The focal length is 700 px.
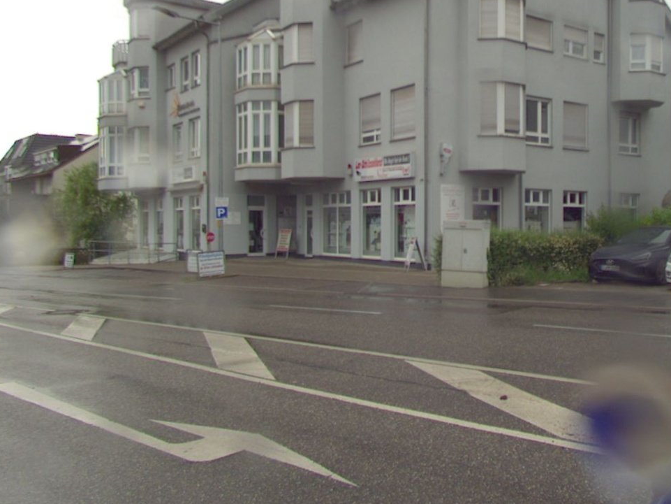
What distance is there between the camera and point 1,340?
430 inches

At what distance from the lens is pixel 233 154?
29.6 meters

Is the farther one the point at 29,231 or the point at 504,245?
the point at 29,231

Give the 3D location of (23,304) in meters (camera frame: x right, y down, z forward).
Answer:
(-6.98, 1.13, 16.84)

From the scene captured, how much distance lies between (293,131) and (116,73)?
14576 millimetres

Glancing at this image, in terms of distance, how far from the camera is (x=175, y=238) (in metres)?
33.5

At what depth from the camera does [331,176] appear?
84.8 feet

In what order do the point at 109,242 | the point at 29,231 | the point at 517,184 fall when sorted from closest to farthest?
the point at 517,184, the point at 109,242, the point at 29,231

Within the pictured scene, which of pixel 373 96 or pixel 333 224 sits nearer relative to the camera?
pixel 373 96

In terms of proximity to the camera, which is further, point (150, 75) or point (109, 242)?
point (109, 242)

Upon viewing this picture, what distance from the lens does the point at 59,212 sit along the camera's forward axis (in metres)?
50.8

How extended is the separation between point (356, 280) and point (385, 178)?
4.85 metres

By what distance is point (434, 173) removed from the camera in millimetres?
21752

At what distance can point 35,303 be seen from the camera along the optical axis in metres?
17.0

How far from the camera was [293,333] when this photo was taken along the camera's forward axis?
34.1ft

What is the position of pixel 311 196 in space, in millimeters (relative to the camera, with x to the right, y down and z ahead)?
(-901, -2196, 28764)

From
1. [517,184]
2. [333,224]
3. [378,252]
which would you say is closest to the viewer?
[517,184]

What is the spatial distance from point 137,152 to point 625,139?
74.8 feet

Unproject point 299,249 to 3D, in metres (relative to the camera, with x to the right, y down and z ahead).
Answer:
(-1.43, -0.12, 29.48)

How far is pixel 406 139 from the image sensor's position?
903 inches

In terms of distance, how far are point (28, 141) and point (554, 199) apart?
67852 millimetres

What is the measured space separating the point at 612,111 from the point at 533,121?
3401mm

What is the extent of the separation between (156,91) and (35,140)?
47.9 m
